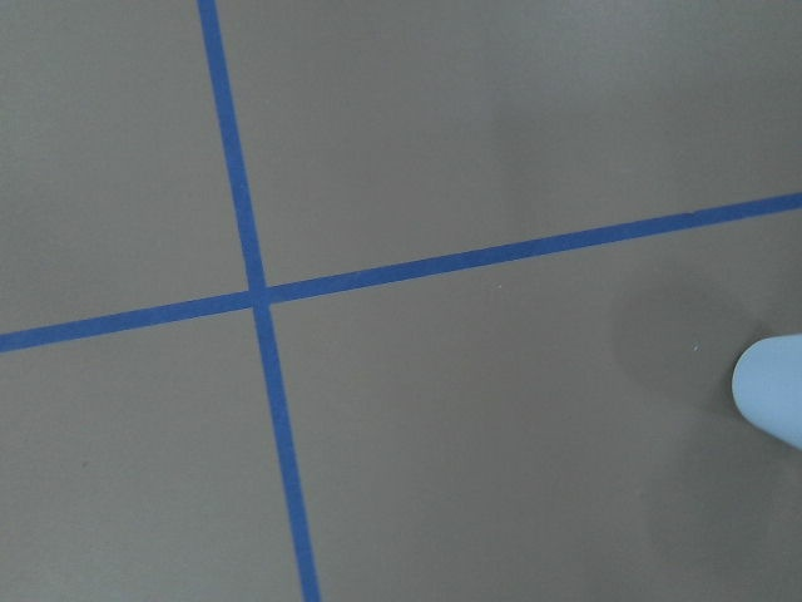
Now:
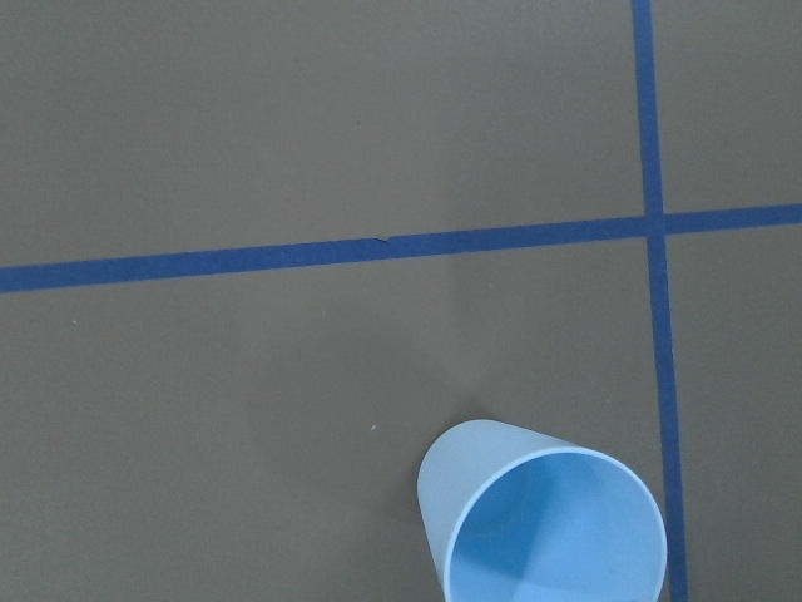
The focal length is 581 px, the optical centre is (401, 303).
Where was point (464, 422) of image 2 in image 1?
[760, 340]
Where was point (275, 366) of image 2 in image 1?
[625, 309]
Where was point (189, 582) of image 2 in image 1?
[582, 464]
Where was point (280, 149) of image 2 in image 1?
[615, 158]
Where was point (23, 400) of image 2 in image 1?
[469, 342]
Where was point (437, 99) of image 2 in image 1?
[717, 111]
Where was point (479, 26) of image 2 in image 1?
[740, 56]
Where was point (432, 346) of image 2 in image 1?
[731, 287]
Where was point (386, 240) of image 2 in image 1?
[692, 213]
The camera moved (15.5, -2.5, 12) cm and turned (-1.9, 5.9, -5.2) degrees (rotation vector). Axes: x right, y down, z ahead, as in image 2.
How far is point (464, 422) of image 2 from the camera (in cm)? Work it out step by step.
In image 1: (760, 340)
Lens distortion: small
Without the rotation = (760, 340) rotated by (1.9, -5.9, 5.2) degrees = (678, 347)
Disparity in x = 678 - 464 = 214 px
Pixels from centre = 678 - 401 = 277 px
Depth = (focal length * move right - pixels from centre * move ahead) / disparity = (581 * 15.5 - 277 * 12) / 214 = (9005.5 - 3324) / 214 = 5681.5 / 214 = 26.5 cm
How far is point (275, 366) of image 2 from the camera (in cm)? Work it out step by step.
In image 1: (625, 309)
Lens distortion: small
Without the rotation = (625, 309) rotated by (1.9, -5.9, 5.2) degrees = (558, 307)
Disparity in x = 558 - 275 = 283 px
Pixels from centre = 558 - 401 = 157 px
Depth = (focal length * move right - pixels from centre * move ahead) / disparity = (581 * 15.5 - 157 * 12) / 283 = (9005.5 - 1884) / 283 = 7121.5 / 283 = 25.2 cm
